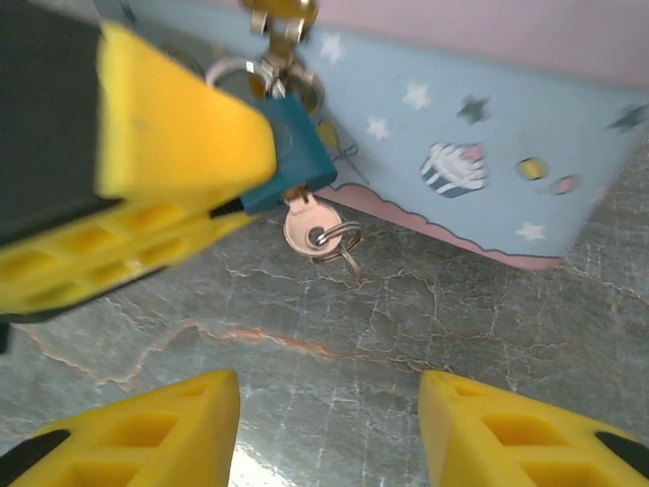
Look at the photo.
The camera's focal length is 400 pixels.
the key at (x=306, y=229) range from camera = 4 in.
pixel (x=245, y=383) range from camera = 7 in.
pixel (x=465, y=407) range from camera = 3 in.
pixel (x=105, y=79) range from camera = 3 in.
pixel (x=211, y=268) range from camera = 8 in.
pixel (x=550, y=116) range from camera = 3 in.
